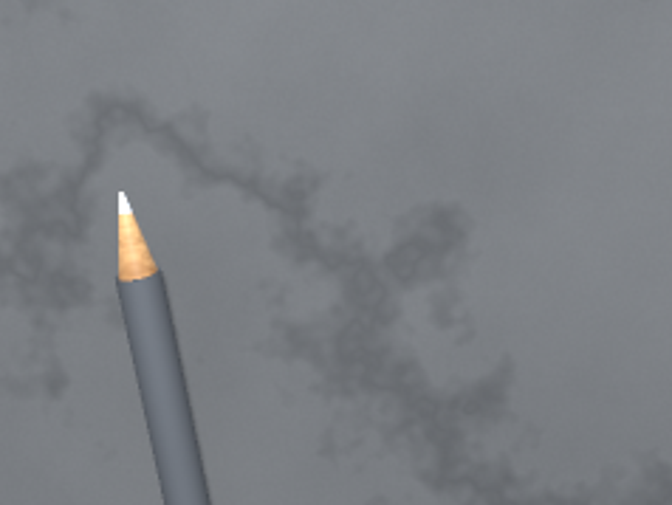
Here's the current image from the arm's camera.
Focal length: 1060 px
Need depth of pixel (670, 368) from the camera.
A: 495mm B: 329mm C: 218mm D: 746mm
C
distance camera pixel (120, 131)
A: 367mm B: 677mm C: 199mm D: 108mm
C
What is the depth value of pixel (447, 131)?
A: 203mm B: 384mm C: 107mm
A
